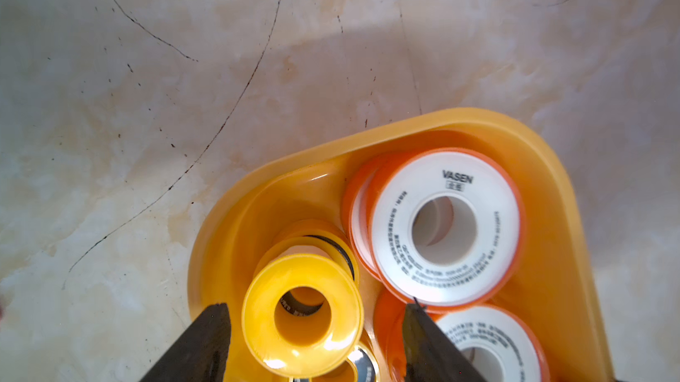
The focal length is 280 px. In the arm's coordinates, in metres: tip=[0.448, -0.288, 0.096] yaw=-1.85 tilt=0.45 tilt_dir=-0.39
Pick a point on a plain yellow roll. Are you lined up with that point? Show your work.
Plain yellow roll: at (259, 315)
Going straight down, the gripper lands at: (304, 281)
Offset right in the picture: about -0.020 m
Offset up in the picture: about -0.014 m
Picture right, in the arm's axes = (cos(yaw), sin(yaw)) = (cos(-1.85), sin(-1.85)) = (-0.276, -0.961)
Picture up, in the arm's axes = (-sin(yaw), cos(yaw)) = (0.961, -0.276)
Move = offset right * picture right + offset up * picture up = -0.020 * (-0.276, -0.961) + (-0.014) * (0.961, -0.276) = (-0.008, 0.023) m
Target = tip + move = (0.448, -0.288) + (-0.008, 0.023) = (0.440, -0.265) m
Length of the move = sqrt((-0.008)^2 + 0.023^2) = 0.024 m
Lined up (within 0.02 m)? 0.024 >= 0.02, so no
